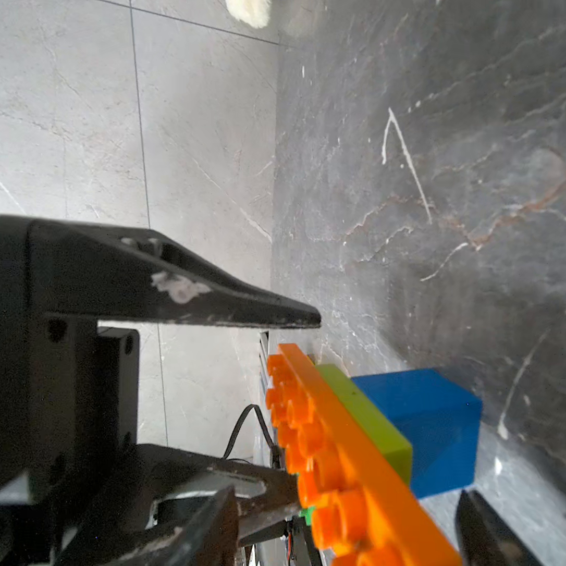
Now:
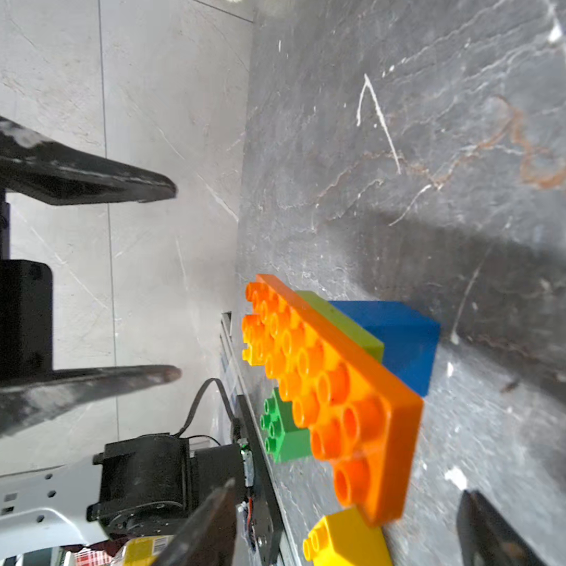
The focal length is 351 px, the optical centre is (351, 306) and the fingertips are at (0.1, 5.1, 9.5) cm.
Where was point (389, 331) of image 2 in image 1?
[419, 420]
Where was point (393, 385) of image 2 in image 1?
[419, 531]
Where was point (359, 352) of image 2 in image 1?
[381, 464]
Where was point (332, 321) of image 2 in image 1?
[353, 412]
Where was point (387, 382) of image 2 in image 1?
[412, 526]
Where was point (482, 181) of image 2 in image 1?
[531, 250]
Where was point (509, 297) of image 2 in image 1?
out of view
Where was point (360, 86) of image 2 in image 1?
[384, 120]
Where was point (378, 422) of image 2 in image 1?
out of view
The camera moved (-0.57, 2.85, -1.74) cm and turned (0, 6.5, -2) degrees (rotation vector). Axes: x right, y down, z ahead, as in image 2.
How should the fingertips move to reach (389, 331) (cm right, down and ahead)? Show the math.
Same point in image 1: (419, 420)
Lens distortion: small
Without the rotation = (419, 420) rotated by (0, -6.5, 2) degrees = (374, 420)
Disparity in y = 420 − 331 = 89 px
Pixels from centre = 420 − 306 = 114 px
Depth = (focal length × move down − pixels from centre × move ahead) / disparity = (351 × 2.85 − 114 × (-1.74)) / 89 = (1000.35 − (-198.36)) / 89 = 1198.71 / 89 = 13.5 cm
Right of the camera = (x − centre x) × depth / focal length = (389 − 351) × 13.5 / 351 = 1.5 cm
Down from the camera = (y − centre y) × depth / focal length = (331 − 306) × 13.5 / 351 = 1.0 cm
From the fingertips = (right, down, depth) − fingertips = (1.5, 1.0, 13.5) − (0.1, 5.1, 9.5) = (1.4, -4.1, 4.0) cm
Between the fingers? no
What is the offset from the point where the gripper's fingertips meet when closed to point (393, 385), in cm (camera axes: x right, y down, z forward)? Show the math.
Same point in image 1: (419, 531)
Lens distortion: small
Without the rotation = (419, 531) rotated by (0, -6.5, 2) degrees = (371, 529)
Disparity in y = 529 − 385 = 144 px
Pixels from centre = 529 − 306 = 223 px
Depth = (focal length × move down − pixels from centre × move ahead) / disparity = (351 × 2.85 − 223 × (-1.74)) / 144 = (1000.35 − (-388.02)) / 144 = 1388.37 / 144 = 9.6 cm
Right of the camera ≈ 1.2 cm
Down from the camera ≈ 2.0 cm
From the fingertips = (right, down, depth) − fingertips = (1.2, 2.0, 9.6) − (0.1, 5.1, 9.5) = (1.1, -3.1, 0.1) cm
Between the fingers? no
